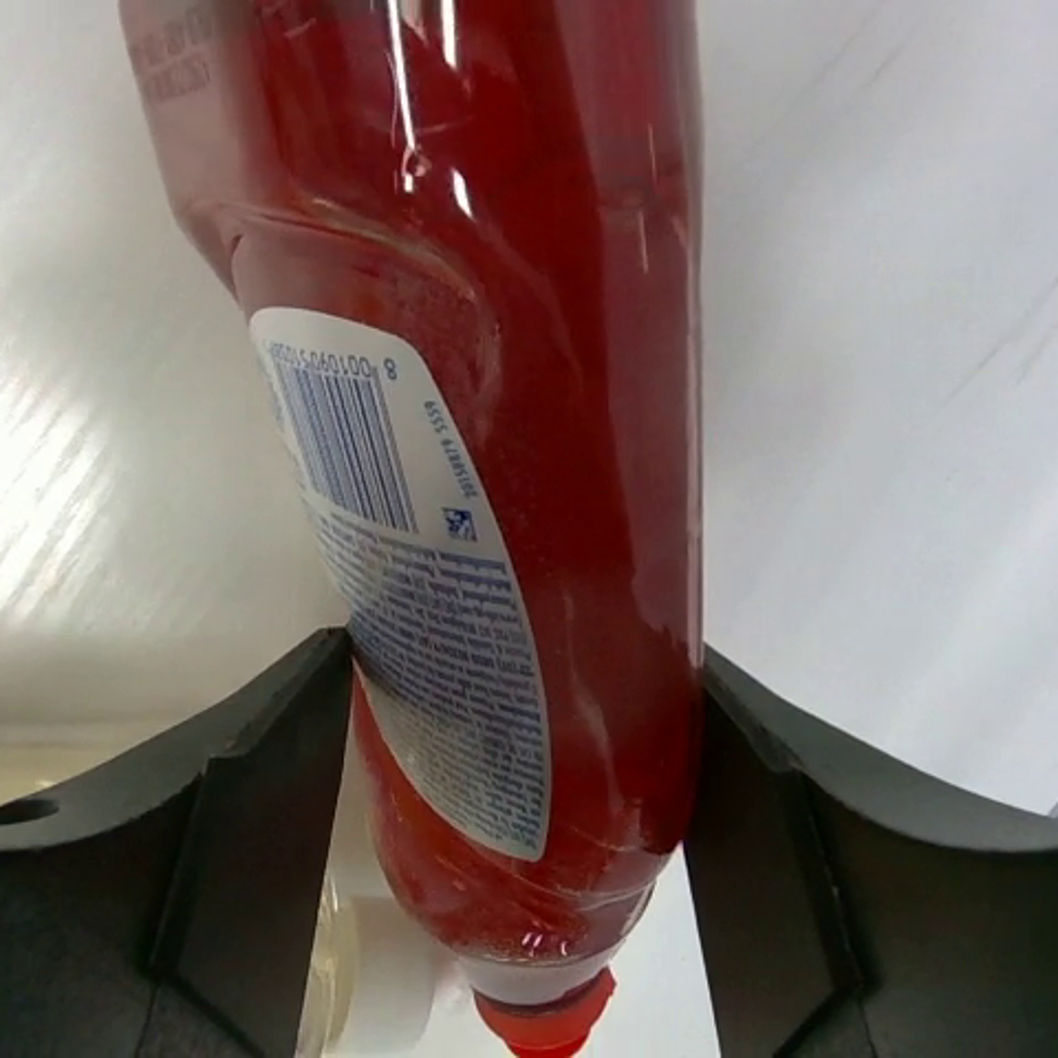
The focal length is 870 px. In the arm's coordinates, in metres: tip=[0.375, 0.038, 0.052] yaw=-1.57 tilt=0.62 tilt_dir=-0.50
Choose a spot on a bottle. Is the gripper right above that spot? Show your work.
Bottle: pixel (437, 197)
Spot straight below the gripper: (501, 650)
Offset right in the picture ≈ -0.019 m
Offset up in the picture ≈ 0.071 m
Picture right, in the arm's axes = (cos(yaw), sin(yaw)) = (cos(-1.57), sin(-1.57)) = (0.001, -1.000)
Picture up, in the arm's axes = (-sin(yaw), cos(yaw)) = (1.000, 0.001)
Move = offset right · picture right + offset up · picture up = -0.019 · (0.001, -1.000) + 0.071 · (1.000, 0.001) = (0.071, 0.019) m
New position = tip + move = (0.375, 0.038) + (0.071, 0.019) = (0.446, 0.057) m
Distance to move = √(0.071² + 0.019²) = 0.073 m
Lined up (within 0.02 m)? 0.073 ≥ 0.02, so no
